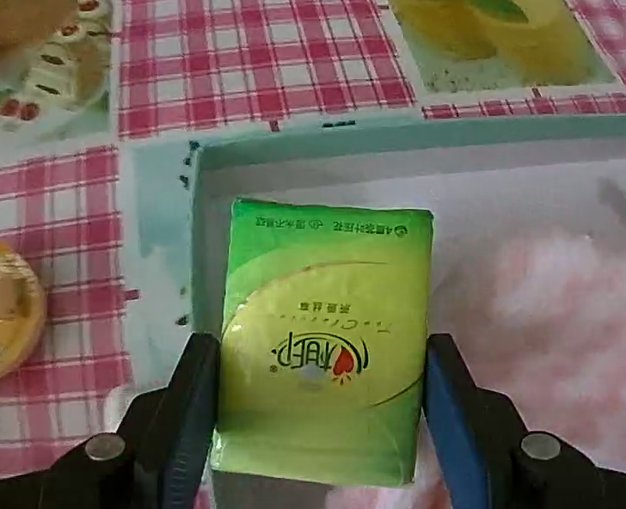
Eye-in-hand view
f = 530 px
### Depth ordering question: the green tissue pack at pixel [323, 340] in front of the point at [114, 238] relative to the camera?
Yes

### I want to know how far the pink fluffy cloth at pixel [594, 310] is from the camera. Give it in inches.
~4.8 inches

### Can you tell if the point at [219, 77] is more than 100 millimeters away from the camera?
Yes

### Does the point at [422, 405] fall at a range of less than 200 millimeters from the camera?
Yes

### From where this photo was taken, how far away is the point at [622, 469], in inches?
~4.9 inches

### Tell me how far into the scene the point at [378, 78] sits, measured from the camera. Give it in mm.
~214 millimeters

